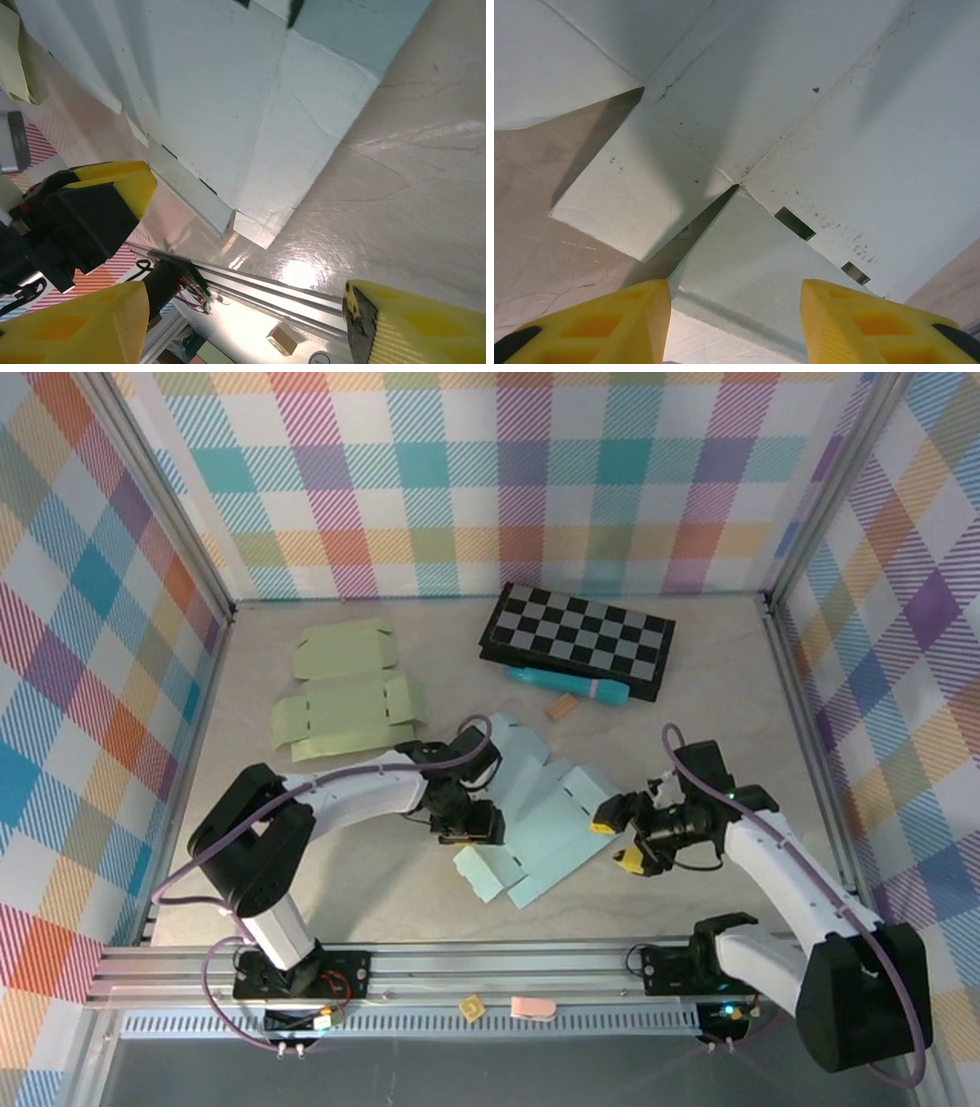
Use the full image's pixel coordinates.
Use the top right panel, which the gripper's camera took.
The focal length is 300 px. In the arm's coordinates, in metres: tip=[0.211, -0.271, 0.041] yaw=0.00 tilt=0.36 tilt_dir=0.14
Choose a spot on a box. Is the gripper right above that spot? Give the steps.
Box: at (836, 113)
Where the gripper would land: (717, 261)
Error right in the picture ~ 0.047 m
Error up in the picture ~ 0.049 m
Picture right, in the arm's axes = (cos(yaw), sin(yaw)) = (cos(0.00), sin(0.00)) = (1.000, 0.000)
Picture up, in the arm's axes = (-sin(yaw), cos(yaw)) = (0.000, 1.000)
Move = error right * picture right + error up * picture up = 0.047 * (1.000, 0.000) + 0.049 * (0.000, 1.000) = (0.047, 0.049) m
Target = tip + move = (0.211, -0.271) + (0.047, 0.049) = (0.258, -0.222) m
Length of the move = sqrt(0.047**2 + 0.049**2) = 0.068 m
Lined up (within 0.02 m)? 0.068 >= 0.02, so no
